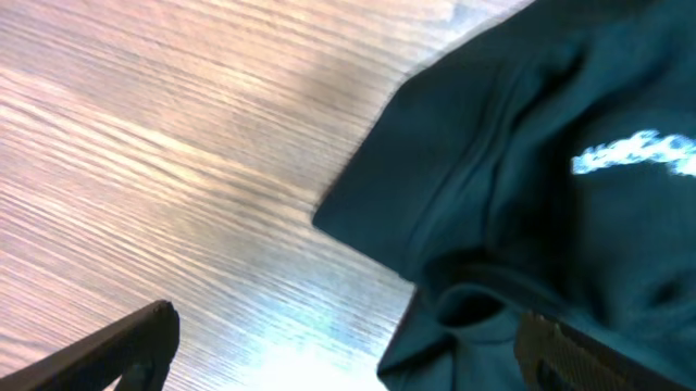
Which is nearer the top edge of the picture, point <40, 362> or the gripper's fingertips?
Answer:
the gripper's fingertips
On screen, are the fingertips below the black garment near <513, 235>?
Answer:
yes
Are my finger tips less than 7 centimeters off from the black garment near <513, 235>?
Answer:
no
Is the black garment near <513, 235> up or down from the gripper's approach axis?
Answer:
down
